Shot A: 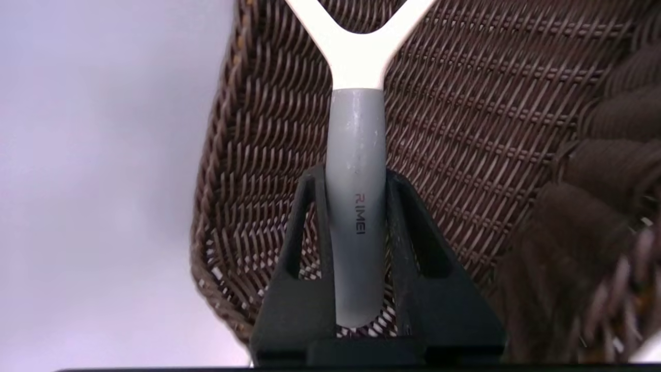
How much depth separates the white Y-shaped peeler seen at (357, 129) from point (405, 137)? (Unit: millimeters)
129mm farther.
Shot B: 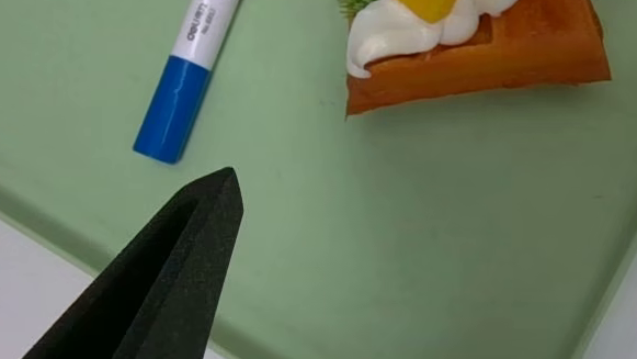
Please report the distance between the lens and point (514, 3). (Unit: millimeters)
210mm.
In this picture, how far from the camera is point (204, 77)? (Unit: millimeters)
The depth is 279mm.
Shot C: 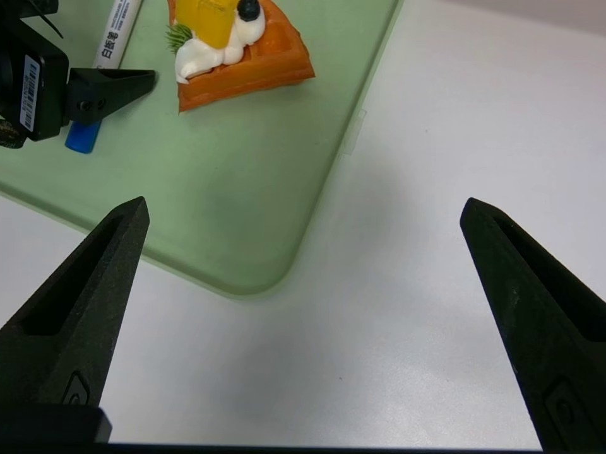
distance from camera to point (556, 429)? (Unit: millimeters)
77mm.
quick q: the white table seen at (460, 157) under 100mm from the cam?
No
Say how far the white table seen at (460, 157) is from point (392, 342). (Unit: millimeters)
That's roughly 117mm.
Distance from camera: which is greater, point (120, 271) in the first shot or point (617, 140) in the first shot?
Probably point (120, 271) in the first shot.
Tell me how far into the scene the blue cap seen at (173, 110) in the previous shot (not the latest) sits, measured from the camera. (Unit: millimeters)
Roughly 276mm.
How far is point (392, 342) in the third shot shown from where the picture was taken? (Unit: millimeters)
That's 241mm.
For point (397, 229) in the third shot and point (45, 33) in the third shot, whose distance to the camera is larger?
The more distant is point (45, 33) in the third shot.
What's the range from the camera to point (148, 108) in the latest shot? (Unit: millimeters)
About 276mm.
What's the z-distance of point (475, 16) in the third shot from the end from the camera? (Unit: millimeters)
192mm from the camera.
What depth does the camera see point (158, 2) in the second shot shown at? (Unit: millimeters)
Approximately 300mm.
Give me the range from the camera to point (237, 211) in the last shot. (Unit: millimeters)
260mm from the camera.
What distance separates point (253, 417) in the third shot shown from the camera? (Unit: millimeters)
Looks like 241mm.
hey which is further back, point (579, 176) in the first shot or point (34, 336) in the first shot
That's point (34, 336) in the first shot.
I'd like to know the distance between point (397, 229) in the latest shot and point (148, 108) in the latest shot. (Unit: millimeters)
Straight line: 186mm.
